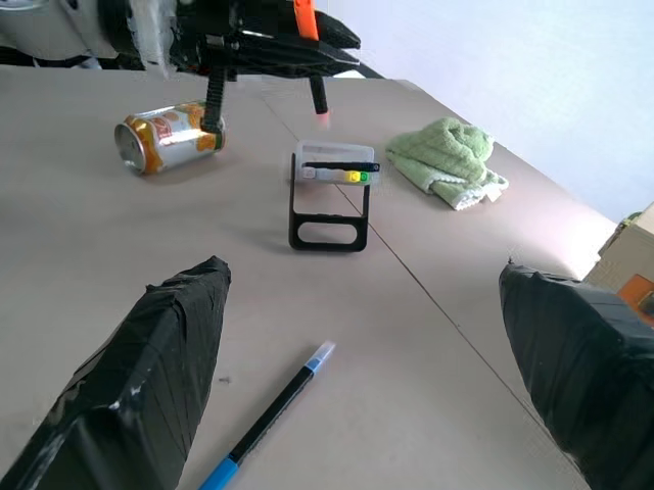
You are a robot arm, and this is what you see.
Judging from the image, how far is the spot at pixel <290, 207> from the spot at pixel <403, 290> in centimeters? Just the number.
13.3
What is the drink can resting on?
The can is lying on its side on the pale tabletop.
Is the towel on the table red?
No, it's green.
Report the point-to-point distance between the point at <333, 195> and the spot at pixel <236, 207>. I need it in centimeters. Just the number.
11.6
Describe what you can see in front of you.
A pale table holds a drink can on its side, a small black frame with a clear case, a folded green cloth and a black and blue marker. Two black-wrapped gripper fingers reach in from the lower corners, and another robot gripper hangs over the table at the top. A plain wall is behind the table, and part of a cardboard box shows at the right edge.
